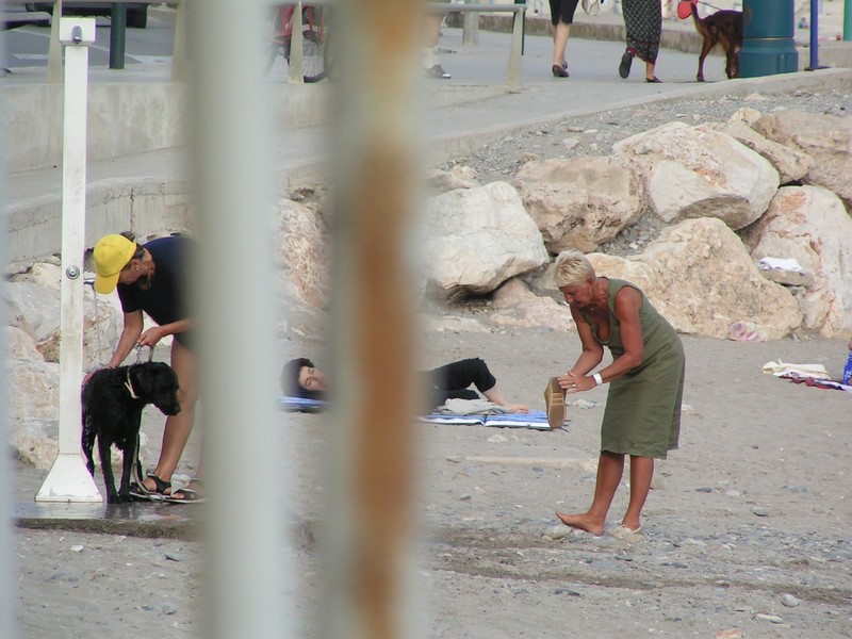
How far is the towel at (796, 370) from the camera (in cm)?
5150.0
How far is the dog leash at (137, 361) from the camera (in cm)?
4380.0
